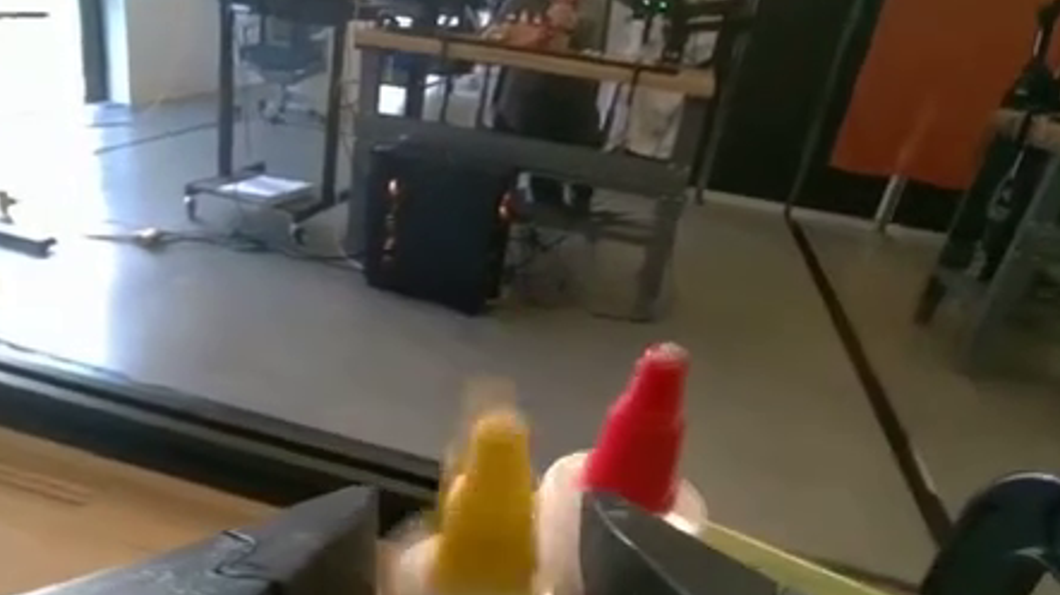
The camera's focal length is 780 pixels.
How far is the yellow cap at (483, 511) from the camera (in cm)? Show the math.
Actual size ≈ 2.2 cm
Edges: (483, 416), (483, 593)
Size in the image = 593 − 416 = 177 px
Depth = focal length × actual size ÷ size in the image = 780 × 2.2 ÷ 177 = 9.7 cm
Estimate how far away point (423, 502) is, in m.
0.269
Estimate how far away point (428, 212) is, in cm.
267.9
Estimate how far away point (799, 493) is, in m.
1.958
